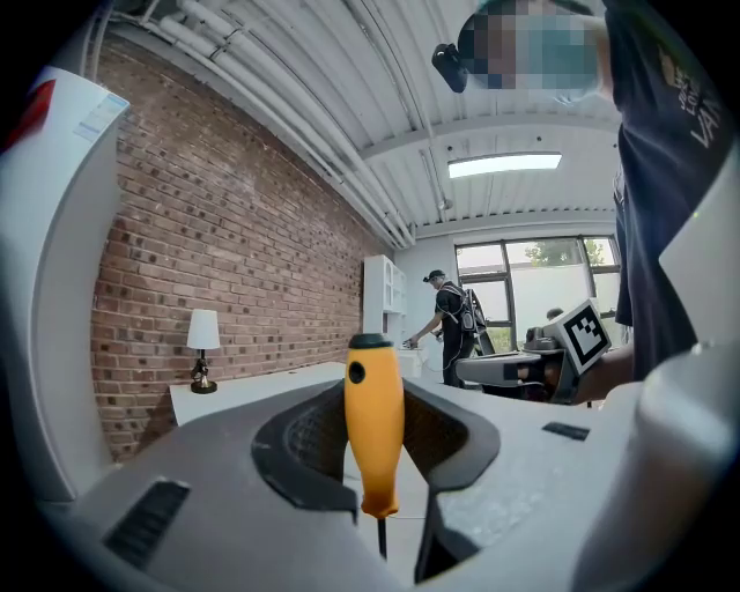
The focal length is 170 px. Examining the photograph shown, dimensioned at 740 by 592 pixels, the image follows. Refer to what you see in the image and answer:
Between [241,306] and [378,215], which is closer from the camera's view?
[241,306]

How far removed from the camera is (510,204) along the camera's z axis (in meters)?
2.27

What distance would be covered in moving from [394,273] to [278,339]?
5.765ft

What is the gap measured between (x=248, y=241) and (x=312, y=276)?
2.045 feet

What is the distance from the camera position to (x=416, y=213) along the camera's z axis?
2872 mm

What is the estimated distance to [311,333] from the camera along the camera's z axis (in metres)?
1.43

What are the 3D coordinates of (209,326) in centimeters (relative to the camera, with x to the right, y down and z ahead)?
(-74.2, 15.9, 63.6)

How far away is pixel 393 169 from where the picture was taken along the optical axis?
194.4cm

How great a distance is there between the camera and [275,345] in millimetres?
1109

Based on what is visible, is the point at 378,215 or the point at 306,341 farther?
the point at 378,215

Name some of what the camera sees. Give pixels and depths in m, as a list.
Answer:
- screwdriver (372, 427): 0.066 m

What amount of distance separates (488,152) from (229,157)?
8.145 feet

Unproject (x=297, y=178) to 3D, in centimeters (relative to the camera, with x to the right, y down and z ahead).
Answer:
(-65.0, -102.9, 134.9)

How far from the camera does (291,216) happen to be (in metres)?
1.30

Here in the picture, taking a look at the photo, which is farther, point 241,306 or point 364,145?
point 364,145

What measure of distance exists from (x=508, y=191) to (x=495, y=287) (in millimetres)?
1653

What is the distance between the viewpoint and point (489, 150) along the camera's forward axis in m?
1.43

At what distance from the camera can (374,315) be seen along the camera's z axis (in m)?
2.02
